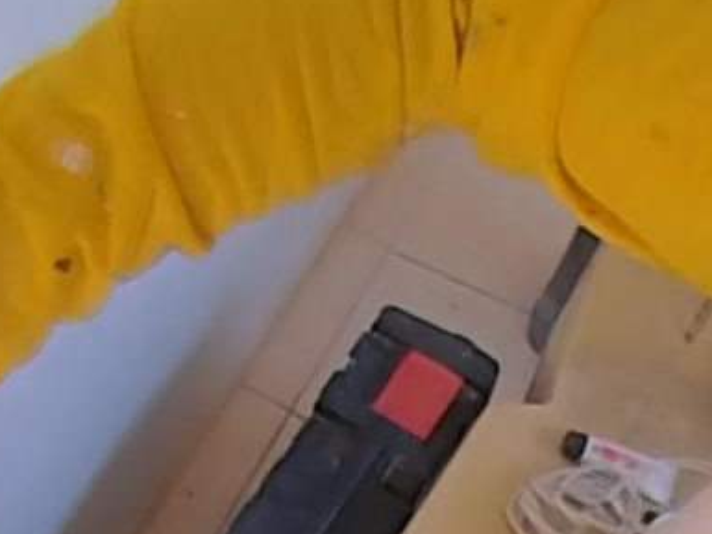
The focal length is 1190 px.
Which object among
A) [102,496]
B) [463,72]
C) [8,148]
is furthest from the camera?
[102,496]

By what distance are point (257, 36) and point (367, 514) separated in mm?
926

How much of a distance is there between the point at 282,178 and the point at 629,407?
0.968 metres

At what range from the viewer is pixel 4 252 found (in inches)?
11.84

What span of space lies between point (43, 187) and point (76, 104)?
0.024 metres

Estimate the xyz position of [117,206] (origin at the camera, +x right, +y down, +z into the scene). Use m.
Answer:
(-0.063, -0.016, 0.313)

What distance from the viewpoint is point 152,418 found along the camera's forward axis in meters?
1.641

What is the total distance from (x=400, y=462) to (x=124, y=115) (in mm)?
955

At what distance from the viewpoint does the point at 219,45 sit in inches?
12.46

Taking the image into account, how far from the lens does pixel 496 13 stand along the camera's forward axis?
32.5 cm

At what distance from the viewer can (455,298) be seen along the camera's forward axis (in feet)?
6.324

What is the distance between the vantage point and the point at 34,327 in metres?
0.310

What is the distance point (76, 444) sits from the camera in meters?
1.666

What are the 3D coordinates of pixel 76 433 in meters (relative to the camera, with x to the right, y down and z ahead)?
(-0.393, 0.234, 1.659)

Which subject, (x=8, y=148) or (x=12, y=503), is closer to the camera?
(x=8, y=148)

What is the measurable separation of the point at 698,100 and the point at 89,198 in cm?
15.4

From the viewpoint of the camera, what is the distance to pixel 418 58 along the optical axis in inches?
13.03

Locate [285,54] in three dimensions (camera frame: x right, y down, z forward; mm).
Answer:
(-19, -57, 321)

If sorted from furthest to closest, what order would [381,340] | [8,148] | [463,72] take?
[381,340] > [463,72] > [8,148]

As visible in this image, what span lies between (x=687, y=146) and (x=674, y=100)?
0.038 ft

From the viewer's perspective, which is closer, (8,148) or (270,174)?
(8,148)

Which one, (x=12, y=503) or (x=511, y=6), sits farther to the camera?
(x=12, y=503)

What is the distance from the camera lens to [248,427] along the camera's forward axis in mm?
1721
